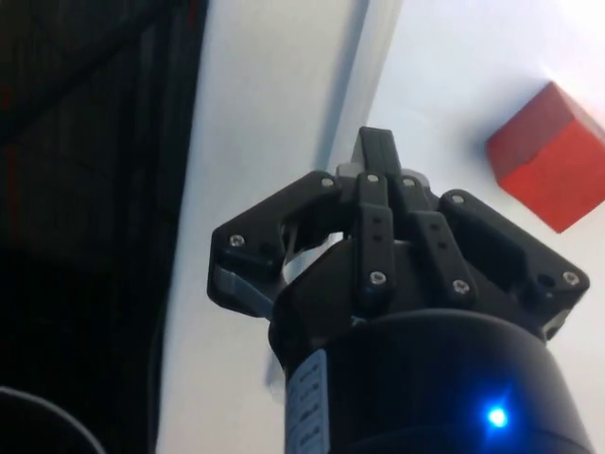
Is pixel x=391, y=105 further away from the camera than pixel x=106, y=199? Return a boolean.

false

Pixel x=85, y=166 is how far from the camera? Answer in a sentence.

Relative to the camera, pixel x=85, y=166 sits at a depth of 140 centimetres.

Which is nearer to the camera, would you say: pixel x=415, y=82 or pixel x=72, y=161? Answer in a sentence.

Depth-wise, of pixel x=415, y=82 and pixel x=72, y=161, the nearer is pixel x=415, y=82.

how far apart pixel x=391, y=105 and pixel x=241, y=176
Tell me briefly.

Straight-line distance, pixel x=391, y=105 to pixel x=241, y=176: 11 centimetres.

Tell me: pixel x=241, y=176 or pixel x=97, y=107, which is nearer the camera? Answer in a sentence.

Of pixel x=241, y=176 and pixel x=97, y=107, nearest the camera position is pixel x=241, y=176.

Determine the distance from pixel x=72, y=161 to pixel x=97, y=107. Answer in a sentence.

Between pixel x=72, y=161 and pixel x=97, y=107, the distance is 17 centimetres.

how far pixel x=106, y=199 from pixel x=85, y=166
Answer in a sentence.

The distance separating pixel x=106, y=199 and pixel x=85, y=166 is roughly 9 centimetres.

